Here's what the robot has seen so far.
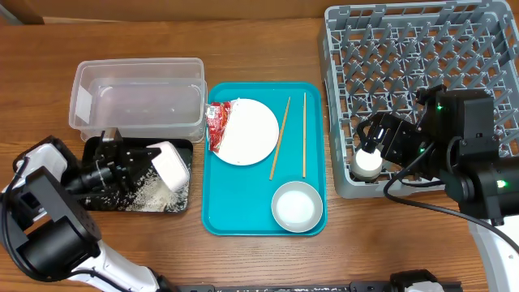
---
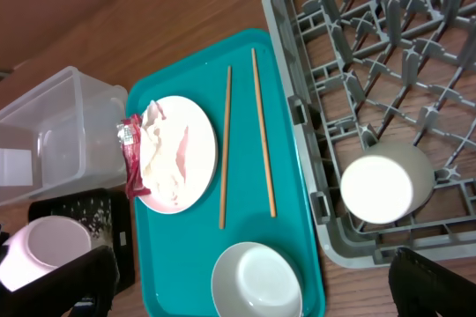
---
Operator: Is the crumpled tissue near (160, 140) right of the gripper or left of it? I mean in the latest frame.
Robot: left
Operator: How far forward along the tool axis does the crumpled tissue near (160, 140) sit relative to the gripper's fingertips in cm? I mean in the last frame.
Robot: 35.0 centimetres
